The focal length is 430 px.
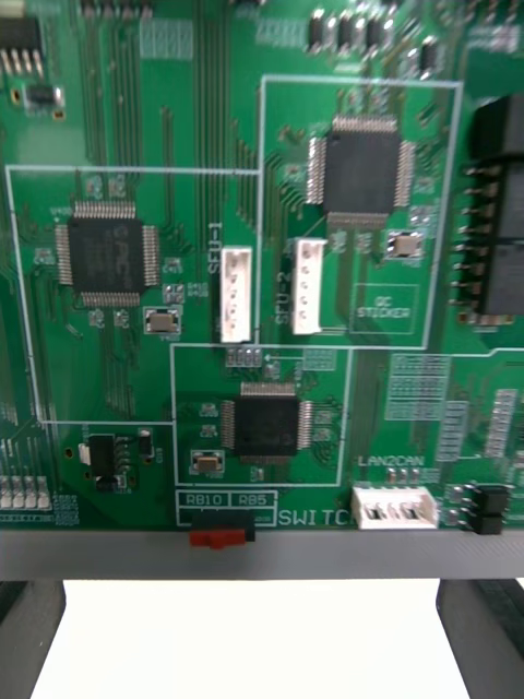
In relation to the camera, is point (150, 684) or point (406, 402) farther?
point (150, 684)

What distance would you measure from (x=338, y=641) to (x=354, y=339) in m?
0.271

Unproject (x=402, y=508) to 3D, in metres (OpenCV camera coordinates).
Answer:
(0.023, 0.025, 0.068)

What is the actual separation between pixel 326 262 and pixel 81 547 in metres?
0.061

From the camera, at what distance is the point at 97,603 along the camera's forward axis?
25.4 centimetres

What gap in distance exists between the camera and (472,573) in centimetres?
7.6

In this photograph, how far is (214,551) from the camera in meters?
0.072

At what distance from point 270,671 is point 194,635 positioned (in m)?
0.055

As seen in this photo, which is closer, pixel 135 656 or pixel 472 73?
pixel 472 73

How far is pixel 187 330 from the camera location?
6.1 centimetres

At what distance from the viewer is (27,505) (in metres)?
0.069

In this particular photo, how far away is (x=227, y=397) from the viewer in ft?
0.210

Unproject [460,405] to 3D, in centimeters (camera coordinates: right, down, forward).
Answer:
(3.1, 0.8, 6.5)

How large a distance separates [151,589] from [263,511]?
8.83 inches

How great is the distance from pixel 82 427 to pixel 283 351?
0.107ft

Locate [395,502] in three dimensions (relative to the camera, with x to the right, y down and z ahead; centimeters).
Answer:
(2.2, 2.4, 6.9)

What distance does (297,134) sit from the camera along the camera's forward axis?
0.053 m

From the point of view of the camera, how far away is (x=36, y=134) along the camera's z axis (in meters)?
0.053

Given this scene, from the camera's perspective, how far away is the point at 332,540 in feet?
0.238

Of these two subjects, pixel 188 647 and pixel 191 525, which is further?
pixel 188 647
